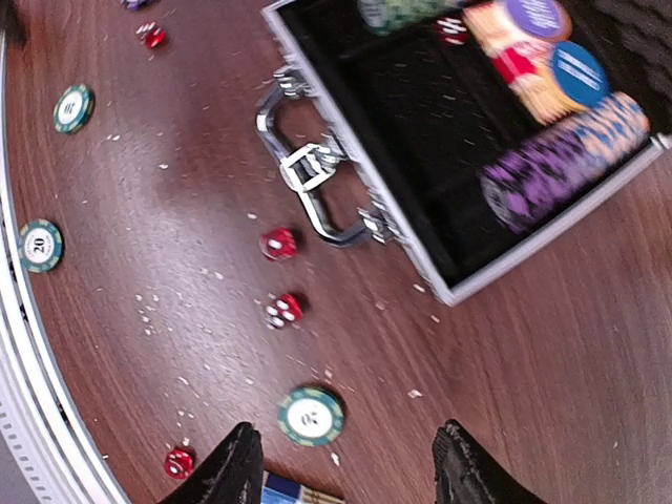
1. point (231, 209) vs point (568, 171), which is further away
point (231, 209)
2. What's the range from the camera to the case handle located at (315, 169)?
0.192 metres
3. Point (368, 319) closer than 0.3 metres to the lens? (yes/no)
yes
